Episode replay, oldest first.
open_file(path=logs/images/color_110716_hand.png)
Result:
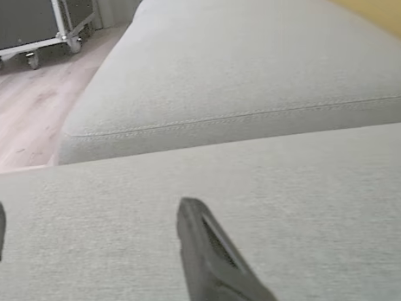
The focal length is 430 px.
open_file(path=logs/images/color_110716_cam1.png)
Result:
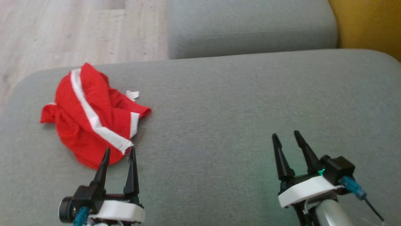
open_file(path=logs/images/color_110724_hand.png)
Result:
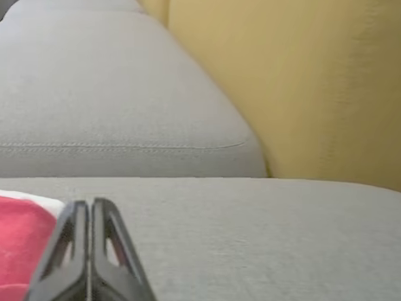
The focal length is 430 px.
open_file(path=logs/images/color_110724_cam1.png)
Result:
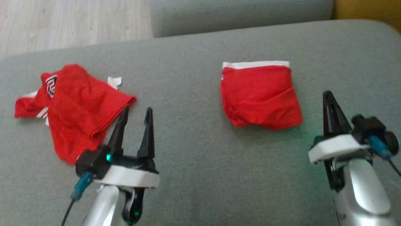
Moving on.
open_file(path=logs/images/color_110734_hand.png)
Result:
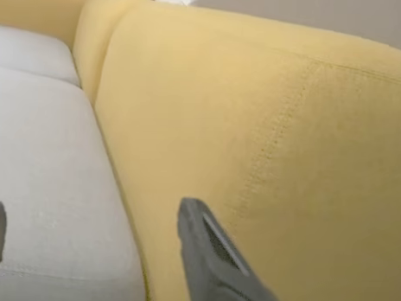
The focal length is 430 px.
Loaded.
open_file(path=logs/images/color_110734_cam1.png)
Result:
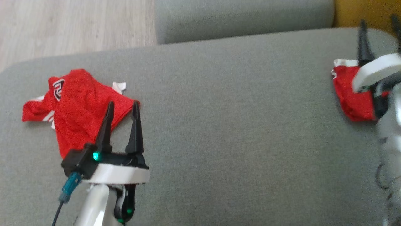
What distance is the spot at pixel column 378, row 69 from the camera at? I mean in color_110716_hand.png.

Close to 0.645 metres.

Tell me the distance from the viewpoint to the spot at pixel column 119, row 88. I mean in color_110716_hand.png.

Looks like 0.701 metres.

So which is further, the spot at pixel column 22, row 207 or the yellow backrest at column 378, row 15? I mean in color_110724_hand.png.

The yellow backrest at column 378, row 15, I'd say.

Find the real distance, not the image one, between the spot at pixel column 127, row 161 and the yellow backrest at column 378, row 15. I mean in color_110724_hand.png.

0.320 metres or so.

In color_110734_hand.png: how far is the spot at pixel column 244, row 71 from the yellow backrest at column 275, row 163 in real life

I'd say 0.131 metres.

